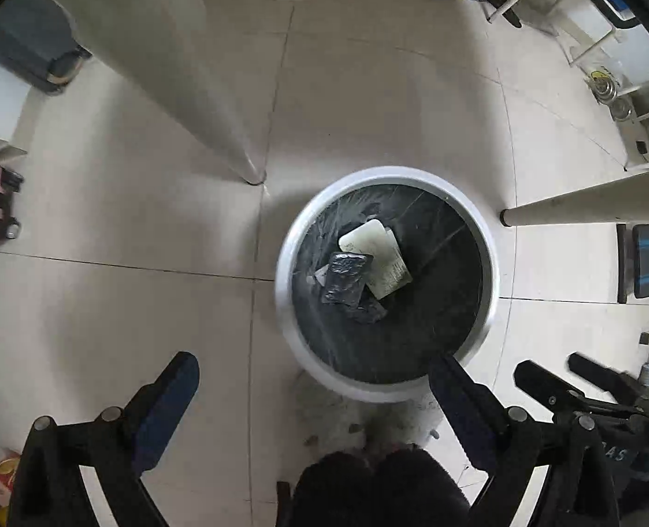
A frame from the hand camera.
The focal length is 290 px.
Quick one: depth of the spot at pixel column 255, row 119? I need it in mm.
551 millimetres
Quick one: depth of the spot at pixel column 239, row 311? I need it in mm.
559 millimetres
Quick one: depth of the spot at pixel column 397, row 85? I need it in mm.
578 millimetres
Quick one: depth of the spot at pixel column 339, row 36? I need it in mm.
562 millimetres
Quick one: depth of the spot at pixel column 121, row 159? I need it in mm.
526 millimetres
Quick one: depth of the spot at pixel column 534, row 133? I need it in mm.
621 millimetres
